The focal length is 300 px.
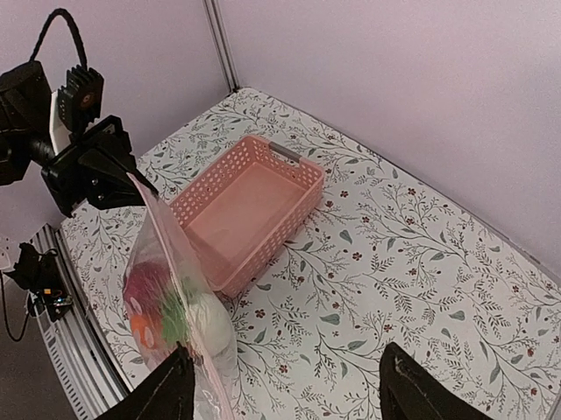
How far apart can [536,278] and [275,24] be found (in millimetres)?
798

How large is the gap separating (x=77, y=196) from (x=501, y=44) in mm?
560

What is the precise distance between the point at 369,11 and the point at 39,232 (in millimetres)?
985

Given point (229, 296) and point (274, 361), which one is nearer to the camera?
point (274, 361)

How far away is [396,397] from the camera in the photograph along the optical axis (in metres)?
0.075

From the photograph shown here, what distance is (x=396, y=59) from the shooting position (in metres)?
0.462

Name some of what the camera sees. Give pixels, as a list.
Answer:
- bag [171, 290]

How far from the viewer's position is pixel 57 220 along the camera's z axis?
718 mm

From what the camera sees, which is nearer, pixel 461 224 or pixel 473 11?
pixel 473 11

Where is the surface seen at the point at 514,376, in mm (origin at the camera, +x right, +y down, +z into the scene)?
(399, 289, 348)

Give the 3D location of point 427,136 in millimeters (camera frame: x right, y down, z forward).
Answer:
(287, -142, 533)

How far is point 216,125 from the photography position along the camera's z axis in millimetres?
799

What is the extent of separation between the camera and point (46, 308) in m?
0.521

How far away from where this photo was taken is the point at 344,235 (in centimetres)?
55.6

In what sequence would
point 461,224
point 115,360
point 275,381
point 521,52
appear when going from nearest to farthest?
point 521,52, point 275,381, point 115,360, point 461,224

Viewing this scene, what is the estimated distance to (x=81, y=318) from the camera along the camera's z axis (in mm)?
514

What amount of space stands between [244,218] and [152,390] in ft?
1.785

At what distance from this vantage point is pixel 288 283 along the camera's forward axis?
0.518 meters
